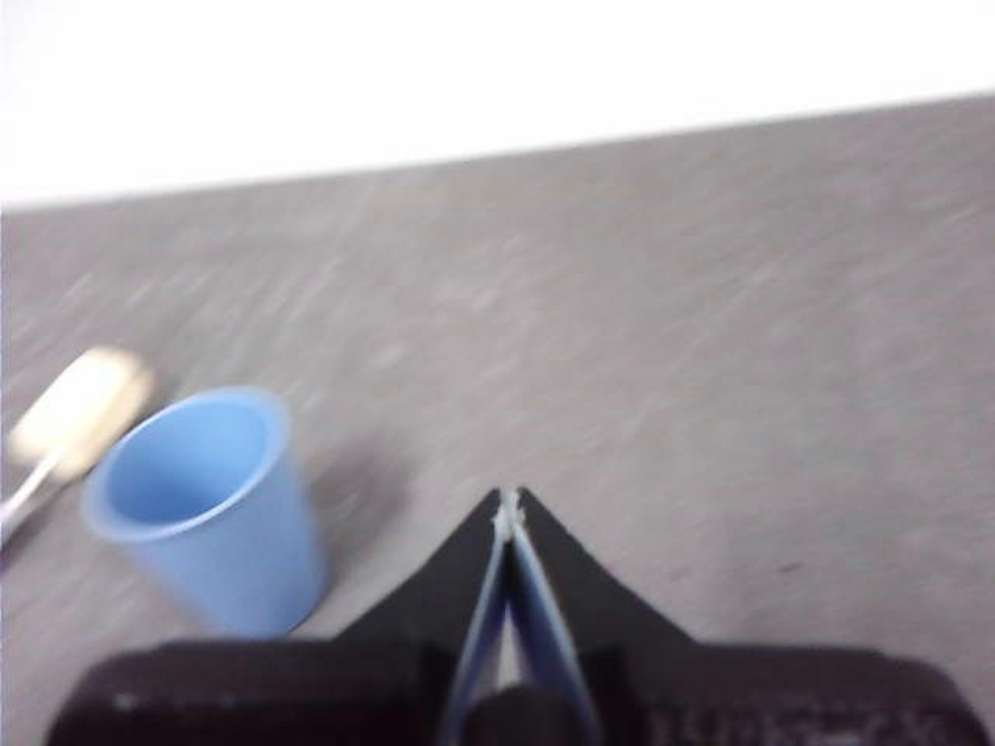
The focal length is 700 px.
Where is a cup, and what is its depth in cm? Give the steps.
Location: (198, 496)
Opposite edges: (139, 428), (325, 580)
Span in pixels = √((325 − 139)² + (580 − 428)²) = 240 px
Physical span ≈ 11.7 cm
Distance = focal length × physical span / span in pixels = 700 × 11.7 / 240 = 34.1 cm
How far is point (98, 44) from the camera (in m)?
0.70
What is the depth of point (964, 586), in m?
0.32
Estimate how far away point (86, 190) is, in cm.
80.9
